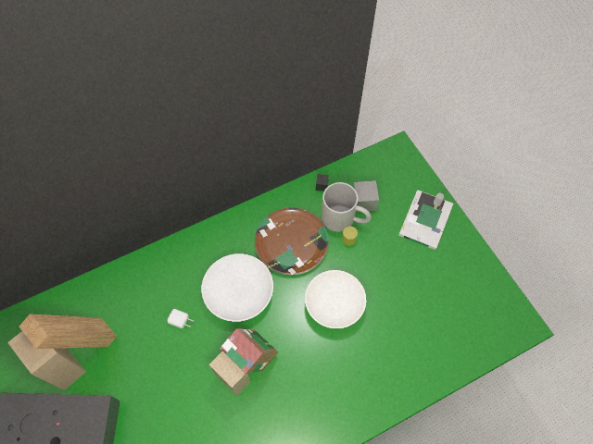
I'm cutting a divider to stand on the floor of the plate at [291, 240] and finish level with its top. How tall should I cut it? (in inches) 0.4
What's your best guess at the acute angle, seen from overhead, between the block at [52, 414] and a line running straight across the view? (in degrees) 1
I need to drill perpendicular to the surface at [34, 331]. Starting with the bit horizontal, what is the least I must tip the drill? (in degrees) 69
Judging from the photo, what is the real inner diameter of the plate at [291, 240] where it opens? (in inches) 6.1
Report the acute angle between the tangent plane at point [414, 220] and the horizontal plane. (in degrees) 1
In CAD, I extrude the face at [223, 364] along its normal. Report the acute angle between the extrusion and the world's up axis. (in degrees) 0
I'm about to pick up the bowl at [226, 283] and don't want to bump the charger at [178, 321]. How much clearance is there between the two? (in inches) 1.7
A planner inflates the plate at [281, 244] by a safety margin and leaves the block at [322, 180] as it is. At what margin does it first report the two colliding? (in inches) 2.5
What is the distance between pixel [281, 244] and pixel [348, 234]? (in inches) 5.9
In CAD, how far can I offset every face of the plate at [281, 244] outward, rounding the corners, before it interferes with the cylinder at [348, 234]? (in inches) 1.2
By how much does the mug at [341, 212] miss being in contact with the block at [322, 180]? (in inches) 1.2
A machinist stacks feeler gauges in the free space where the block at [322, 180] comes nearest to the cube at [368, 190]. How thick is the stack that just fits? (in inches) 2.3
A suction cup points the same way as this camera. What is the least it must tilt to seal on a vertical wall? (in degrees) 64
